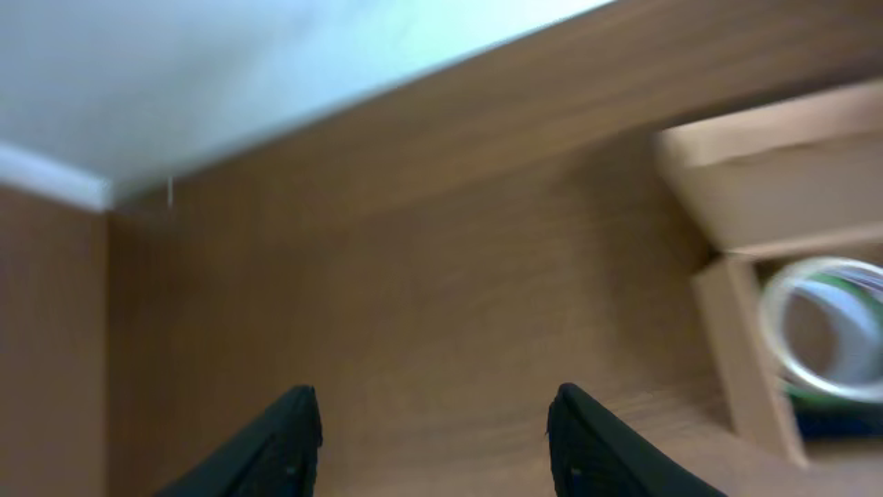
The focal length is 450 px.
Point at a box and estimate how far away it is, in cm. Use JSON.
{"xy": [774, 166], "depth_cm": 38.1}
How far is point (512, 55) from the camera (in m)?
0.493
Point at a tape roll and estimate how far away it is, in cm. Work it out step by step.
Pixel: (817, 278)
Endpoints: (820, 258), (820, 392)
Size in pixels = 392 - 258 = 134 px
Actual size ≈ 9.0 cm
Distance = focal length × actual size / size in pixels = 450 × 9.0 / 134 = 30.2 cm
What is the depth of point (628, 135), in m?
0.437
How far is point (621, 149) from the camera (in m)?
0.435
